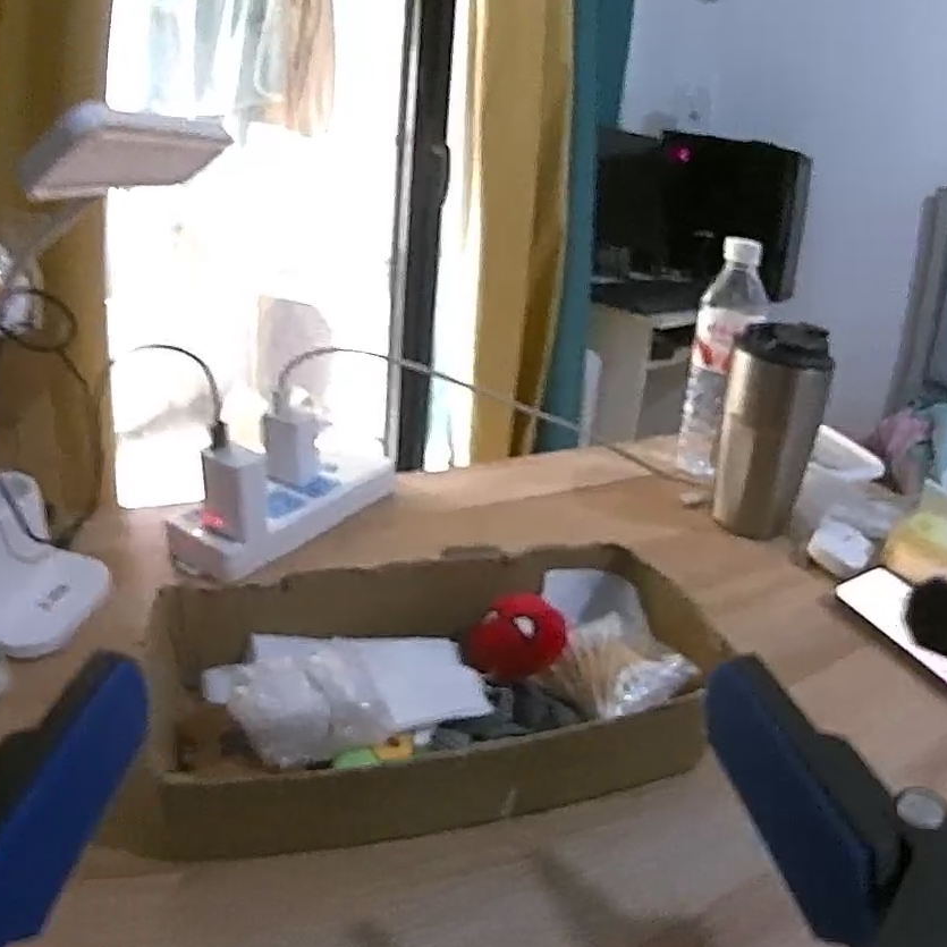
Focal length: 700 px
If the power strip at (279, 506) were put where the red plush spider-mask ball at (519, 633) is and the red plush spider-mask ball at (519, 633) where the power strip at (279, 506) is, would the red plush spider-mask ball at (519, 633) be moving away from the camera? yes
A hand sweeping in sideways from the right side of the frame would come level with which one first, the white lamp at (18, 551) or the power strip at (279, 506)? the power strip
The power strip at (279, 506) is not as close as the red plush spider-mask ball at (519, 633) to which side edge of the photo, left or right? right
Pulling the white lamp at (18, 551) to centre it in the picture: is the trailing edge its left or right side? left
